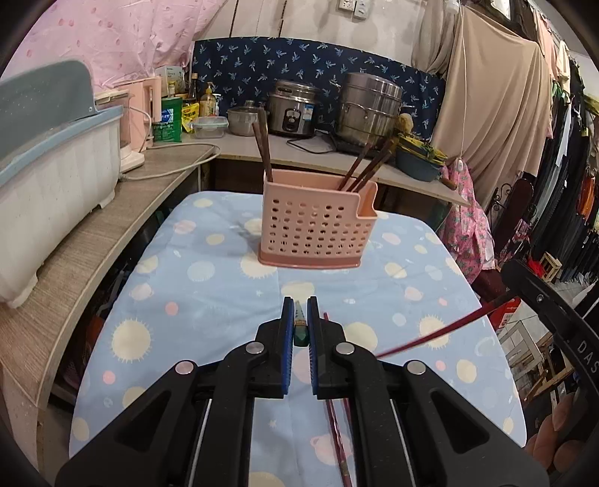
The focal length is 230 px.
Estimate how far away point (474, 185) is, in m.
1.172
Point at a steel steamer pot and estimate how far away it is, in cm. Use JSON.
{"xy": [371, 109], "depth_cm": 78.2}
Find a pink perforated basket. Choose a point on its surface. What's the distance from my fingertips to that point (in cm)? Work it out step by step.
Where the fingertips would meet: at (300, 302), depth ≈ 13.1 cm
Pink perforated basket: at (315, 229), depth ≈ 34.8 cm
Forward = object depth - fingertip depth = 34.8 - 13.1 = 21.7 cm
Right of the fingertips ≈ 2.2 cm
Down from the fingertips ≈ -5.5 cm
Distance = √(forward² + right² + down²) = √(21.7² + 2.2² + (-5.5)²) = 22.5 cm
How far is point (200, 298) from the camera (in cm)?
30.4
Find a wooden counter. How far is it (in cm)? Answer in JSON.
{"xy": [112, 225], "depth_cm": 29.6}
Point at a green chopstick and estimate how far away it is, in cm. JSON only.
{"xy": [300, 332], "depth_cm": 10.9}
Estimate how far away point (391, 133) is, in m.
0.902
